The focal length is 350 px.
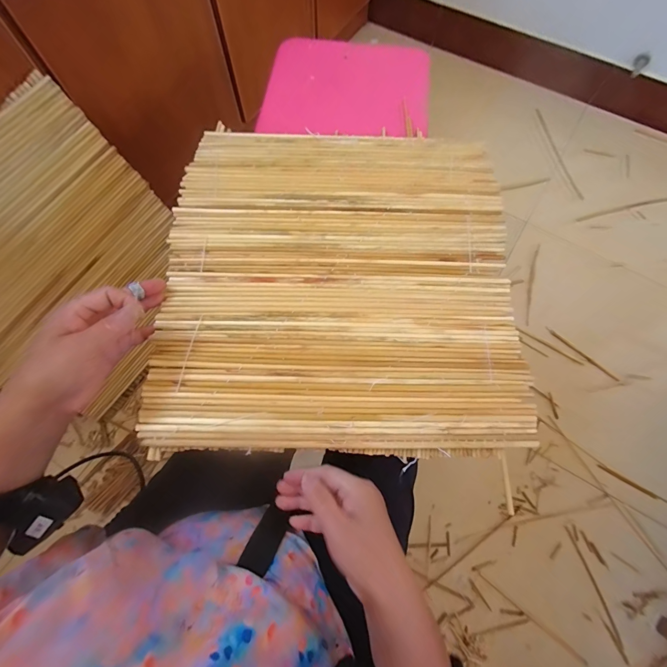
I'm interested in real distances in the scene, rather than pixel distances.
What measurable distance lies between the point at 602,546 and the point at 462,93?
4.232ft

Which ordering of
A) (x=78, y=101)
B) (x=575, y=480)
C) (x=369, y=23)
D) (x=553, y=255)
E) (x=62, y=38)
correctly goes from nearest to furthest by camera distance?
(x=62, y=38)
(x=78, y=101)
(x=575, y=480)
(x=553, y=255)
(x=369, y=23)

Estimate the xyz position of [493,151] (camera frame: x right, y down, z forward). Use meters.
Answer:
(0.483, -0.551, 1.045)

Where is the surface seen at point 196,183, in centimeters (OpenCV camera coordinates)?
(-18.1, -19.9, 45.7)

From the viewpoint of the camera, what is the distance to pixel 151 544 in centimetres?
31.6

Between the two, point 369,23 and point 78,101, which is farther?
point 369,23

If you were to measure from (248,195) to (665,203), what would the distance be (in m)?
1.234

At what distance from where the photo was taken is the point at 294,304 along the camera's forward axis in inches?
15.26

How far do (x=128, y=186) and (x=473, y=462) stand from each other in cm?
90.0

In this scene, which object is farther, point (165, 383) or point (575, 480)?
point (575, 480)

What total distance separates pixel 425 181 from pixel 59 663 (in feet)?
1.790

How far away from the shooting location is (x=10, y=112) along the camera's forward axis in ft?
1.696

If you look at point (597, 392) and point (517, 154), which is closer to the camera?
point (597, 392)

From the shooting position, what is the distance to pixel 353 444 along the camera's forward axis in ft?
1.101

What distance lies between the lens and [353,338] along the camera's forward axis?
0.375m

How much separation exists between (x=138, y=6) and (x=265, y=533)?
852 mm

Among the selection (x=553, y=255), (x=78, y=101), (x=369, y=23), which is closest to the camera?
(x=78, y=101)

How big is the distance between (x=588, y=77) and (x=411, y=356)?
130.0 cm

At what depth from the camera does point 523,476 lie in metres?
0.758

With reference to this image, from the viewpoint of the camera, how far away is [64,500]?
0.308 meters

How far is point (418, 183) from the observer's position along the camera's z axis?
18.06 inches

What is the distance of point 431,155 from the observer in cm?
47.9

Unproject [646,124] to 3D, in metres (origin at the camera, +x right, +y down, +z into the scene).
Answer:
(0.945, -0.631, 1.043)
